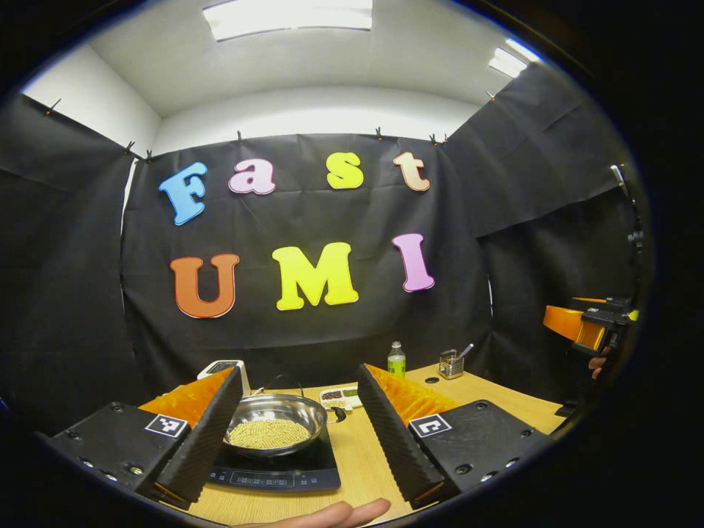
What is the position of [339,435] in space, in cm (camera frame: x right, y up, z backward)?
(0.0, -46.5, -42.2)

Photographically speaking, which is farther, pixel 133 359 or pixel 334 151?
pixel 334 151

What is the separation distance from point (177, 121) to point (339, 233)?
5.736ft

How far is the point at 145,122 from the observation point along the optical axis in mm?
977

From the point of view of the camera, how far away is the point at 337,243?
0.968 metres

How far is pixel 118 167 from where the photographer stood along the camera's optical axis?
59.5cm

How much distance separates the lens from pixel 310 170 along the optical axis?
100.8 cm

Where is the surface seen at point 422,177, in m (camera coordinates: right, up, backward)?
(0.393, 0.512, -1.127)

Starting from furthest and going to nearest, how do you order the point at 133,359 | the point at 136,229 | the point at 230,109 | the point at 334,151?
the point at 230,109, the point at 334,151, the point at 136,229, the point at 133,359

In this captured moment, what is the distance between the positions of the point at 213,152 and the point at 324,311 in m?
1.040

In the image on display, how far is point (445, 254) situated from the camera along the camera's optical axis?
1062mm

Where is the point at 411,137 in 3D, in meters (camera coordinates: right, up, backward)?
(0.426, 0.900, -1.263)

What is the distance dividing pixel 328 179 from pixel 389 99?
1300 mm

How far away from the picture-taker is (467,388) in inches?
22.50

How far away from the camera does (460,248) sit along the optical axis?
3.474 ft

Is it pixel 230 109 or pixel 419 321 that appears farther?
pixel 230 109

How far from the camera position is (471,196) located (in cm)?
111.4

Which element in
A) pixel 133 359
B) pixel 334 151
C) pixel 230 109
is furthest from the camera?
pixel 230 109

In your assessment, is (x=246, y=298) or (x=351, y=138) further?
(x=351, y=138)

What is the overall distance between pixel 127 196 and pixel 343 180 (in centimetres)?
108.8

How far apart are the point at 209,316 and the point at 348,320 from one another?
562 mm

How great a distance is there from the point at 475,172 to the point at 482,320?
2.770ft

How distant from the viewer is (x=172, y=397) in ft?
0.227
